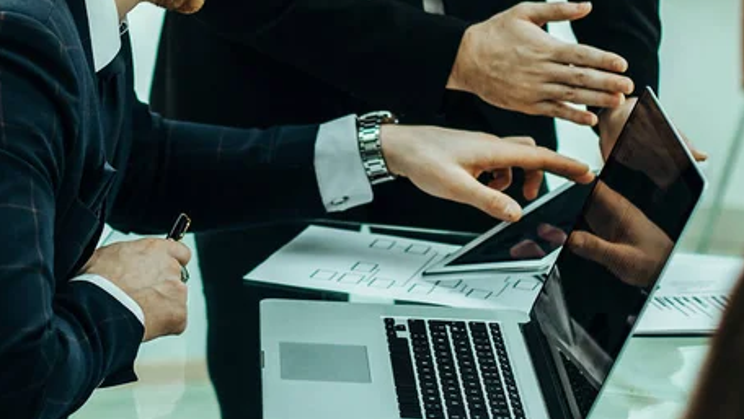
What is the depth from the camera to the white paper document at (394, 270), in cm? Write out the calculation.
Opposite edges: (275, 251), (538, 292)
True size across the line of sight ≈ 32.2 cm
Size in pixels = √((538 − 275)² + (292 − 251)²) = 266 px
Focal length ≈ 1370 px
Distance = focal length × true size / size in pixels = 1370 × 32.2 / 266 = 165.8 cm
